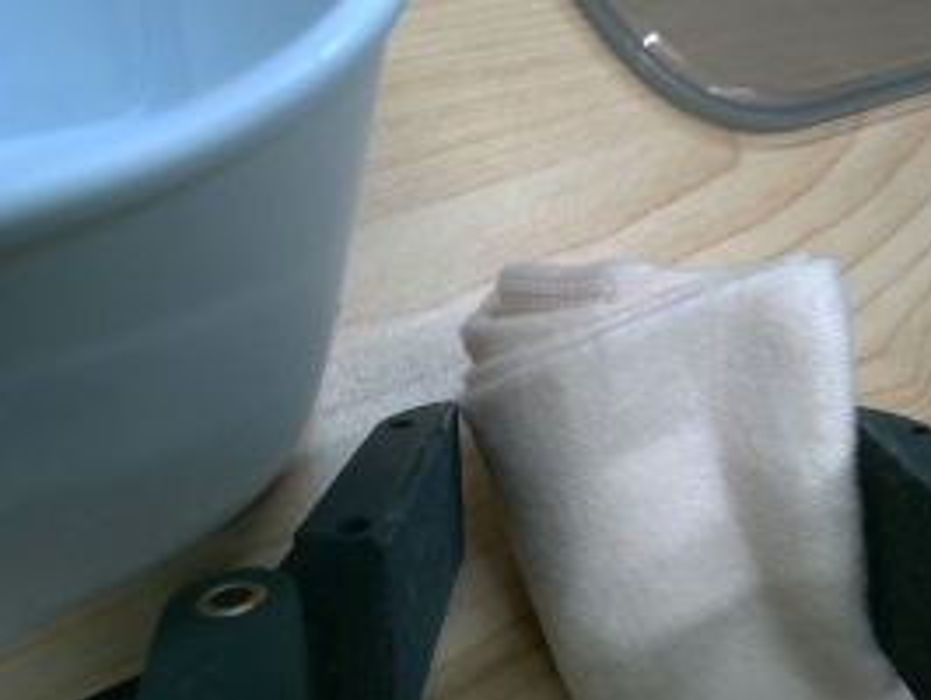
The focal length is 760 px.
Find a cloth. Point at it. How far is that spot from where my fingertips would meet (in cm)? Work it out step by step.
Where the fingertips would meet: at (639, 471), depth ≈ 11.4 cm
Cloth: at (659, 407), depth ≈ 8.0 cm
Ahead = object depth - fingertip depth = 8.0 - 11.4 = -3.4 cm
Right of the fingertips ≈ -0.1 cm
Down from the fingertips ≈ -0.9 cm
Total distance = √(ahead² + right² + down²) = √((-3.4)² + (-0.1)² + (-0.9)²) = 3.5 cm
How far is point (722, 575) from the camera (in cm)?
8.2
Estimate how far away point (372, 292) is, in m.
0.13
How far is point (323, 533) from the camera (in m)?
0.07
